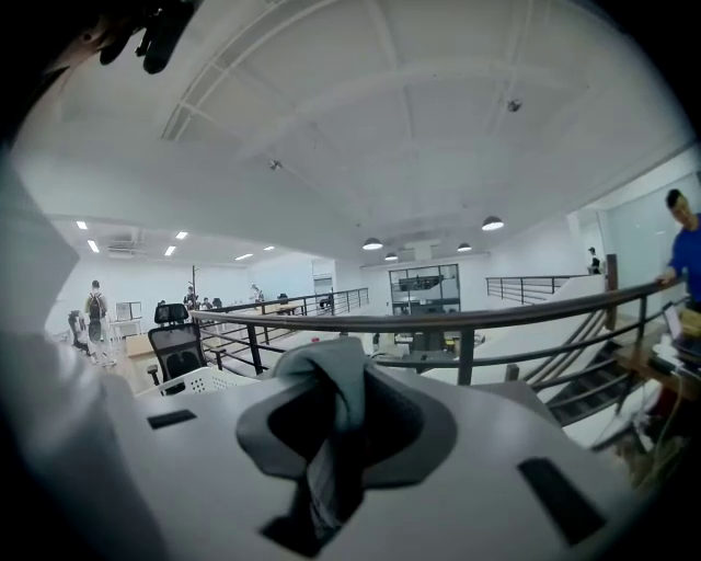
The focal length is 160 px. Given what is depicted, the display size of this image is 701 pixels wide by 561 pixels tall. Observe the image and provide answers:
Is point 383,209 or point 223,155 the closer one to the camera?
point 223,155

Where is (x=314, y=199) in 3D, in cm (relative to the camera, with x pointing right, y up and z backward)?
(-96.1, 216.3, -392.7)

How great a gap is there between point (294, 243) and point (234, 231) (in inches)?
55.82

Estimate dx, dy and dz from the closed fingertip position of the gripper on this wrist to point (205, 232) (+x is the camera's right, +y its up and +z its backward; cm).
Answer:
(-220.8, 82.8, -184.6)

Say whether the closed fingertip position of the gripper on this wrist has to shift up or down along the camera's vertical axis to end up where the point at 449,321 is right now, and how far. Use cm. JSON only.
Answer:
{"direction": "down", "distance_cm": 10.4}

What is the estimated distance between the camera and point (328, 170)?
3028mm

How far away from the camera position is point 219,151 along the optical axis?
179.5cm

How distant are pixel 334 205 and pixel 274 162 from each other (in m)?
2.575

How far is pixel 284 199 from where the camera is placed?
3.170 meters

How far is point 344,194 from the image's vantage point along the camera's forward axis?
383.1 centimetres

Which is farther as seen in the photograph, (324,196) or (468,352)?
(324,196)

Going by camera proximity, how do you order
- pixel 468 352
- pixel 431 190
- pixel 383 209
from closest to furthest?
pixel 468 352
pixel 431 190
pixel 383 209

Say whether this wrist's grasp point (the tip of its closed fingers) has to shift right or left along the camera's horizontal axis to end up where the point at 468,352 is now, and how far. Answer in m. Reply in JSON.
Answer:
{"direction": "right", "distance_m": 0.514}

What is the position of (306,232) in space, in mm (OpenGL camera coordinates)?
(-1148, 1276, -3932)

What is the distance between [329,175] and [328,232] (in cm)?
173.0

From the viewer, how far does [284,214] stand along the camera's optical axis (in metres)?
3.249

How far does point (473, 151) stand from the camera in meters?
2.300

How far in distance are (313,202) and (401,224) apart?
118.63 inches

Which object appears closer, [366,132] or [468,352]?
[468,352]

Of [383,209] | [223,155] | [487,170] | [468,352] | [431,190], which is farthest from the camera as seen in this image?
[383,209]

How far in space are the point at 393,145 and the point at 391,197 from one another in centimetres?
159.1

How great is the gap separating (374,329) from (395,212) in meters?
4.713

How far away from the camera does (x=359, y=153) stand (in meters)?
2.685

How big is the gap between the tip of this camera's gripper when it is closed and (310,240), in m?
4.316

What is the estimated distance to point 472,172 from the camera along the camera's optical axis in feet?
9.283

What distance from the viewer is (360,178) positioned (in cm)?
332.6

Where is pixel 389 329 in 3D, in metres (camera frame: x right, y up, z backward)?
(0.169, -0.206, -0.732)
